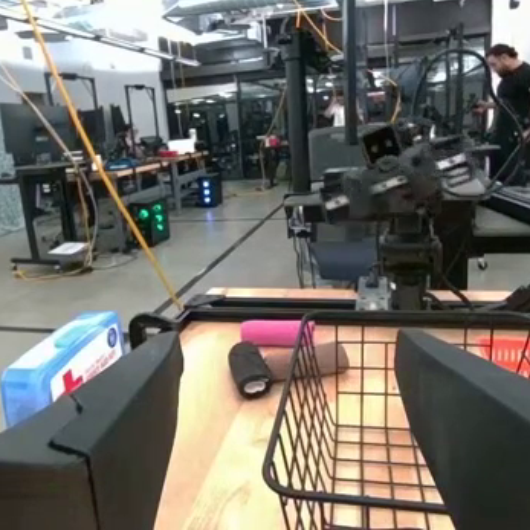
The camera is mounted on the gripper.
1. How far do I need to slide sideways to line up with the basket at [347, 471]?
Right 8.6 cm
2. Determine if the end effector, advanced 20 cm along its pointing direction, would still be short of the basket at [347, 471].
Yes
3. How big a vertical shift, in the gripper's own frame, aims the gripper at the basket at [347, 471]?
Down 29.0 cm
